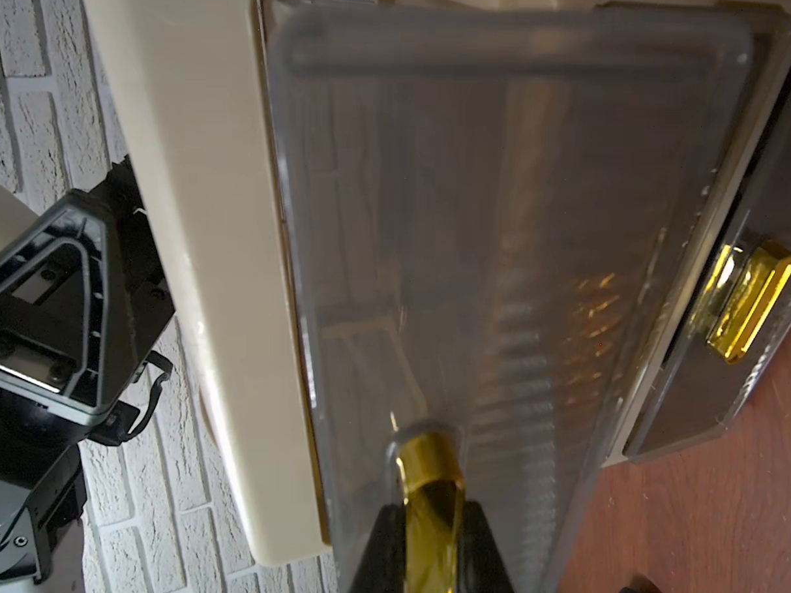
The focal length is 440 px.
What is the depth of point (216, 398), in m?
0.095
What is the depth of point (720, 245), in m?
0.138
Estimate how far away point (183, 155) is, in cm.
7.7
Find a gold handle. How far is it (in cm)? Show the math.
Location: (771, 264)
Opposite edges: (720, 354), (781, 247)
Apparent size = √((781 − 720)² + (354 − 247)²) = 123 px
Real size ≈ 4.2 cm
Depth = focal length × real size ÷ apparent size = 440 × 4.2 ÷ 123 = 15.0 cm
